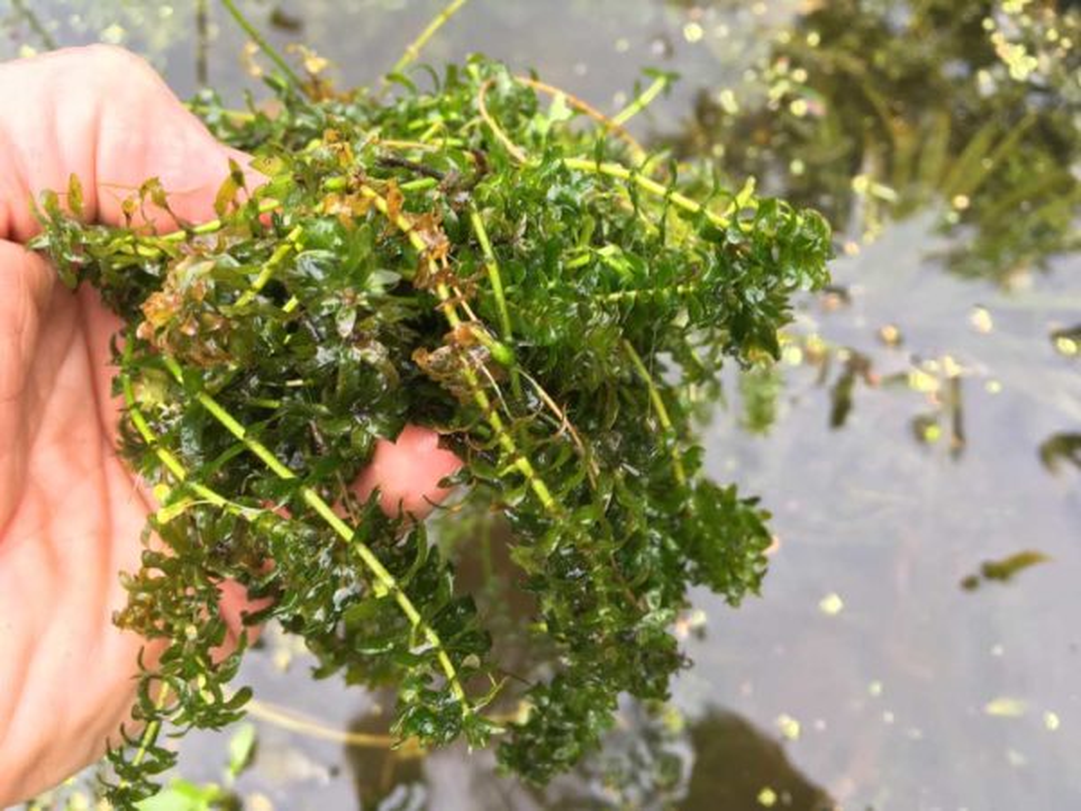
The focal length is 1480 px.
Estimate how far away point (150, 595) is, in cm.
27.6
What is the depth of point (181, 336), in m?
0.25
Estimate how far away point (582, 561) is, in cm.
28.3
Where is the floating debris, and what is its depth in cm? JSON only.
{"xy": [1004, 568], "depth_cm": 45.8}
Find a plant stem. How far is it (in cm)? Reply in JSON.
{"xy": [332, 523], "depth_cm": 26.6}
